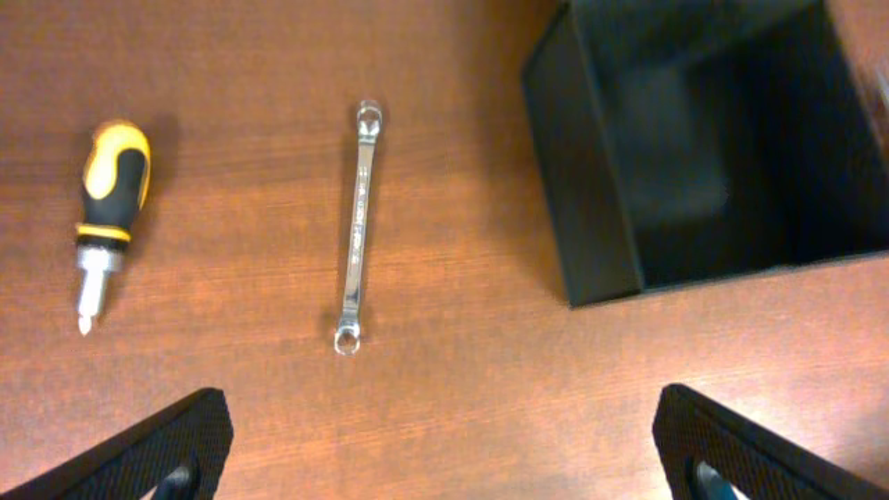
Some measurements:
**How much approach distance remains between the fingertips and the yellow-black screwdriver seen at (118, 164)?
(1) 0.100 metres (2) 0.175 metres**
(2)

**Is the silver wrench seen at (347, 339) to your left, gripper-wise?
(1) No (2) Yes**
(2)

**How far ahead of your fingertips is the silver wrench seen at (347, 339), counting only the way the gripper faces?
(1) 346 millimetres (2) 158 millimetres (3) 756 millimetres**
(2)

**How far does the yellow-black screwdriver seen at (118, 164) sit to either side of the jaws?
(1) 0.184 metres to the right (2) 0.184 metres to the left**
(2)

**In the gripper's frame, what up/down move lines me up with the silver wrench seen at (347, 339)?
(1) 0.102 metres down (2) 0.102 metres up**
(1)

